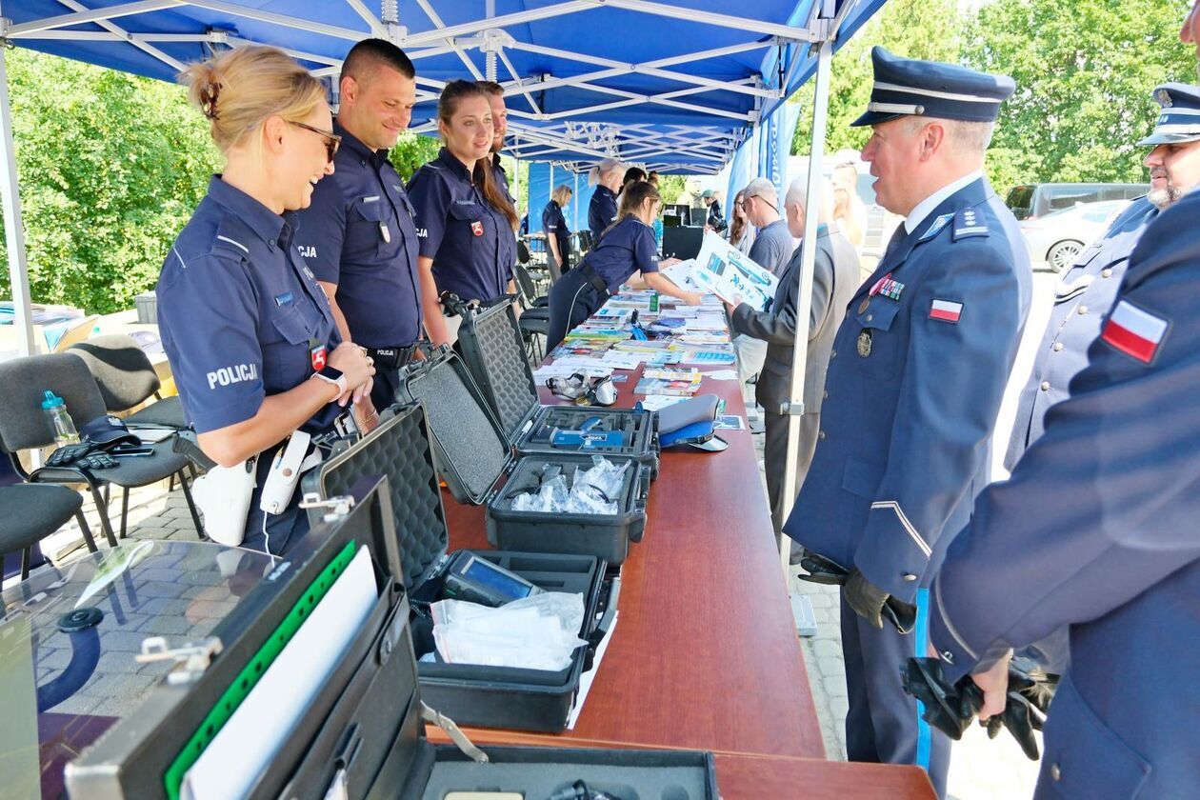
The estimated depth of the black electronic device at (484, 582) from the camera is 1.2 m.
